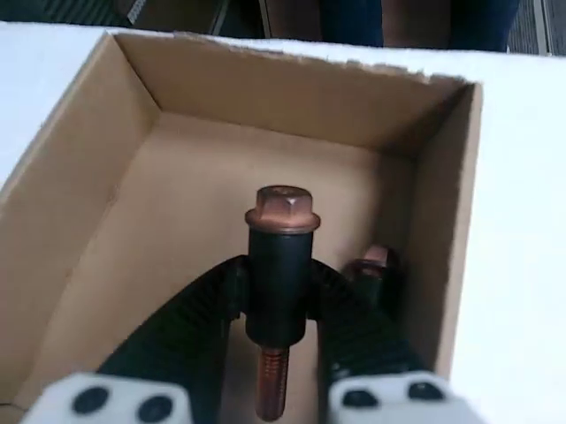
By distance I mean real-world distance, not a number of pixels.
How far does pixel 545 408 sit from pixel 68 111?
0.758 ft

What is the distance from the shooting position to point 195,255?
0.199 m

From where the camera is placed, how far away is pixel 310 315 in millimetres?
130

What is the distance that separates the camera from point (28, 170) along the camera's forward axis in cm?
16.4

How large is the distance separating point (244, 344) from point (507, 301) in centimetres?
11.4

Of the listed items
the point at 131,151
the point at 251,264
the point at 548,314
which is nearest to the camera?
the point at 251,264

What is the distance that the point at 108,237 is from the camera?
20.7 centimetres

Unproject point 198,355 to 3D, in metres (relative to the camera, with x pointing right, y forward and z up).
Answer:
(-0.021, 0.090, -0.032)

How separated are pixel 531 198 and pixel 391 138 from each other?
71 mm

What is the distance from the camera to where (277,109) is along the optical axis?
211mm

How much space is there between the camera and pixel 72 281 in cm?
19.8

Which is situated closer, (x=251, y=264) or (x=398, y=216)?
(x=251, y=264)

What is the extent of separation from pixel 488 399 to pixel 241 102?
6.98 inches

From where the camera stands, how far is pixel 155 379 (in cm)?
8.2

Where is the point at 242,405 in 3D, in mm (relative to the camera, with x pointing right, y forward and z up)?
(-20, 166, -80)

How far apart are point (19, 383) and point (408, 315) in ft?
0.565

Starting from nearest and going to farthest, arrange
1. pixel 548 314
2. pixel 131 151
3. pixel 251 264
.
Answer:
pixel 251 264, pixel 548 314, pixel 131 151

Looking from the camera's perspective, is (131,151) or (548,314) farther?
(131,151)

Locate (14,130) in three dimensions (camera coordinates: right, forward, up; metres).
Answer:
(-0.164, 0.238, 0.049)

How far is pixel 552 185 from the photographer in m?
0.189

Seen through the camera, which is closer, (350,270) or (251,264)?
(251,264)

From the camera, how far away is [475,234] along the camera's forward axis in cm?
18.4

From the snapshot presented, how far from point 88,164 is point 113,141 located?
0.020m
